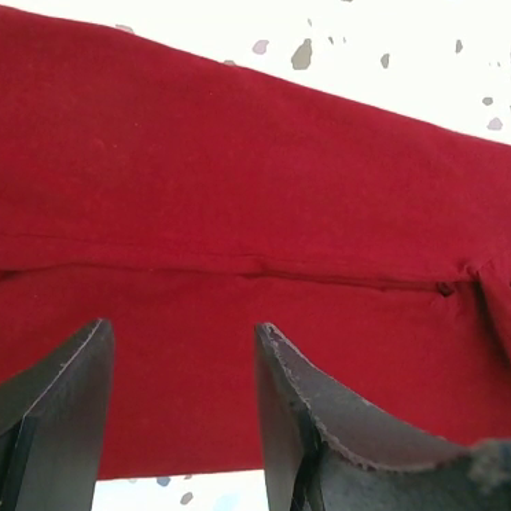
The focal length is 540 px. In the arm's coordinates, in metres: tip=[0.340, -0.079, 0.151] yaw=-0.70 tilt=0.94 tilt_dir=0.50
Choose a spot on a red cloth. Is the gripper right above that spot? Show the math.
Red cloth: at (39, 176)
Going straight down, the gripper lands at: (72, 294)
Gap right in the picture ≈ -0.017 m
Gap up in the picture ≈ 0.058 m
Picture right, in the arm's axes = (cos(yaw), sin(yaw)) = (cos(-0.70), sin(-0.70)) = (0.765, -0.644)
Picture up, in the arm's axes = (-sin(yaw), cos(yaw)) = (0.644, 0.765)
Move = gap right × picture right + gap up × picture up = -0.017 × (0.765, -0.644) + 0.058 × (0.644, 0.765) = (0.024, 0.055) m
Goal = tip + move = (0.340, -0.079) + (0.024, 0.055) = (0.364, -0.024) m
Distance to move = √(0.024² + 0.055²) = 0.060 m
Lined up (within 0.02 m)? 0.060 ≥ 0.02, so no
